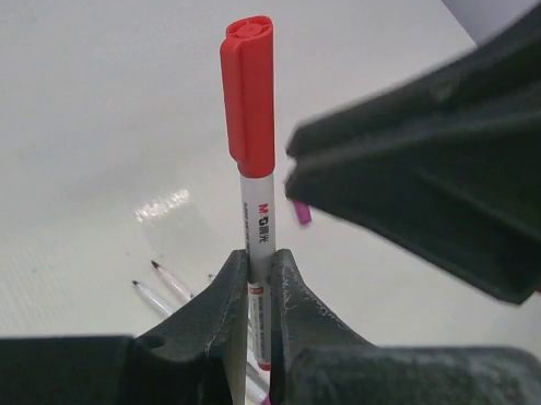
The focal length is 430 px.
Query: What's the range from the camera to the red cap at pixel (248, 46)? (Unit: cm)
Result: 9.5 cm
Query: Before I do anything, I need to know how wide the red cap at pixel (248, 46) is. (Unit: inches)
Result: 0.5 in
